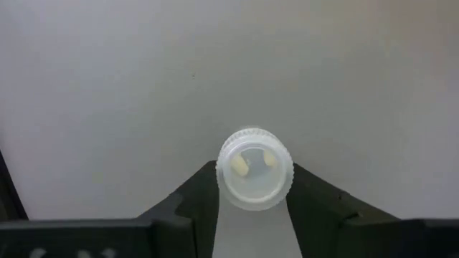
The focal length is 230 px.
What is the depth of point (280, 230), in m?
0.181
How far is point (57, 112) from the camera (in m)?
0.205
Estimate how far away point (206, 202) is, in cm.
7.5
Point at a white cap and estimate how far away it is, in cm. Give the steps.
Pixel: (254, 162)
Edges: (226, 197), (281, 143)
Size in the image = √((281 − 226)² + (197 − 143)²) = 77 px
Physical size ≈ 3.1 cm
Distance from the camera = focal length × physical size ÷ size in the image = 230 × 3.1 ÷ 77 = 9.3 cm
